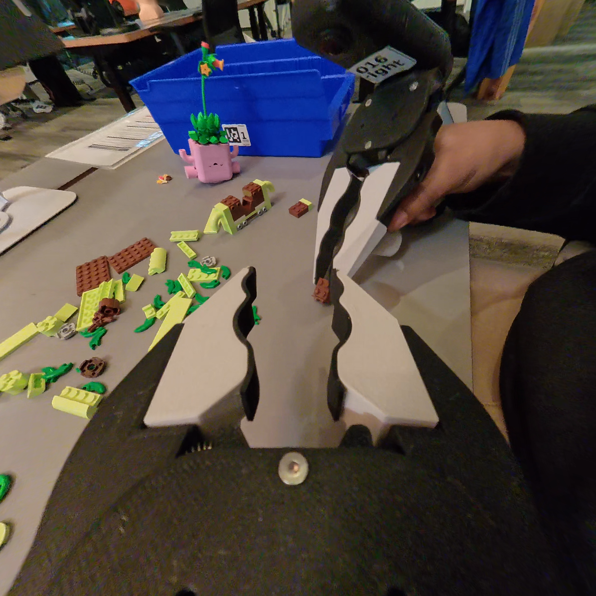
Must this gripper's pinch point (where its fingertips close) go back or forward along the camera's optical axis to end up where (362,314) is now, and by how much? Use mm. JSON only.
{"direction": "back", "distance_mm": 53}

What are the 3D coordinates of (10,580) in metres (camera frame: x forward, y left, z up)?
(0.131, 0.151, -0.148)

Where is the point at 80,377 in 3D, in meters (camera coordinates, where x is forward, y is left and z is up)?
(0.198, 0.173, -0.063)

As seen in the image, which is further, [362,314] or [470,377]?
[470,377]

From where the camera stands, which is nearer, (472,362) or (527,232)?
(472,362)

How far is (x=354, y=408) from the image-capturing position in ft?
0.229

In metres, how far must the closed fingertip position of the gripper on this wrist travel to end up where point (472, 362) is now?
0.148

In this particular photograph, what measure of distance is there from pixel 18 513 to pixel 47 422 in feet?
0.168

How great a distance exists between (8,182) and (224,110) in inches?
16.75

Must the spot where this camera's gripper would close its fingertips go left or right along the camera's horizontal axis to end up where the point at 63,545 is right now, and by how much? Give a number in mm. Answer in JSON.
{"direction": "left", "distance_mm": 41}

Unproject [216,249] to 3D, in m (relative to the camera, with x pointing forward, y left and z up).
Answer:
(0.276, 0.090, 0.054)

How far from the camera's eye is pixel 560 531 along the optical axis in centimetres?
11.6

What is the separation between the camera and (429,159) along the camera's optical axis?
0.164 metres

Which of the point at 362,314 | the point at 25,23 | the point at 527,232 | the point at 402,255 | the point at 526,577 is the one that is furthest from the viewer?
the point at 527,232

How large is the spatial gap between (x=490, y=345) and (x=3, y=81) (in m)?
0.584

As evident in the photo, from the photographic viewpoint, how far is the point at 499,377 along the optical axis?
176 millimetres

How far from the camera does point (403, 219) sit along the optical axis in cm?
19.1

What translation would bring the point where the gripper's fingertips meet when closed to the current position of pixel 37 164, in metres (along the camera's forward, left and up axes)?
(0.330, 0.503, 0.244)

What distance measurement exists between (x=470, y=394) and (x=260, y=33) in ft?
15.531

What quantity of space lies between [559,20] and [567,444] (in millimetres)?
4682

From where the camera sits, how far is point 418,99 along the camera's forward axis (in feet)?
0.538

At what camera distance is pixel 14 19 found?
305mm

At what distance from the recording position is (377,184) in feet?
0.586

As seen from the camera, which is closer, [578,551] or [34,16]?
[578,551]

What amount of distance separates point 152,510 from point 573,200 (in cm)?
35.4

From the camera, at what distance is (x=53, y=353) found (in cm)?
21.5

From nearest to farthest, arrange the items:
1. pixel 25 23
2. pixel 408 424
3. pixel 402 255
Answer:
1. pixel 408 424
2. pixel 402 255
3. pixel 25 23
